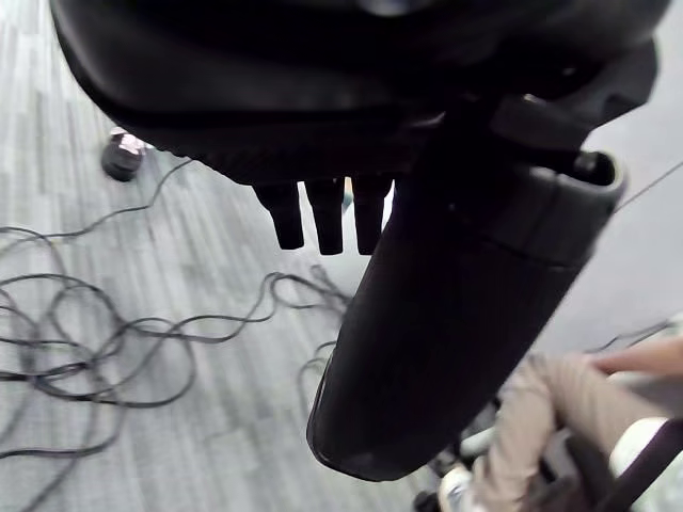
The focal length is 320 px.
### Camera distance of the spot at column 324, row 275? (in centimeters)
128.7 centimeters

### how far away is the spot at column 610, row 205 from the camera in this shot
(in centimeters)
5.2 centimeters

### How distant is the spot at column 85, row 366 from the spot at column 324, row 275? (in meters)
0.808 meters

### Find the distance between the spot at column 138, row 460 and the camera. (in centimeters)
56.3 centimeters

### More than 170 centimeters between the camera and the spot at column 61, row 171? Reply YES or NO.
NO

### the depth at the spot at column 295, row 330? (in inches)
41.6 inches

